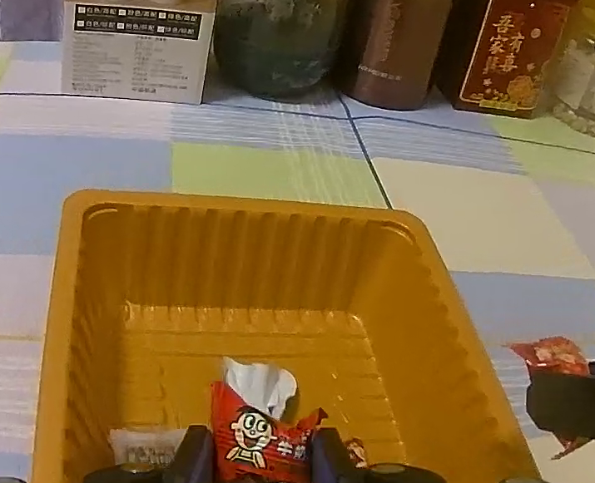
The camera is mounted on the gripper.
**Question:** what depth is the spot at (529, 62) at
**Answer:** 642 millimeters

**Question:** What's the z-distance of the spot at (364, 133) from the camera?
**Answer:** 587 millimeters

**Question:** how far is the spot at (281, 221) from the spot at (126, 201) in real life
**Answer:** 89 millimeters

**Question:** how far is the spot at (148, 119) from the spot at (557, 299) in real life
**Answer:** 373 millimeters

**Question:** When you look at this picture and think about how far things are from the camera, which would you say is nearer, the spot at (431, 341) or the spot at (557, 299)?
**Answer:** the spot at (431, 341)

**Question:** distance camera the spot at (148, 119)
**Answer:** 529 millimeters

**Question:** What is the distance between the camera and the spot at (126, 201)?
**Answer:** 334 millimeters

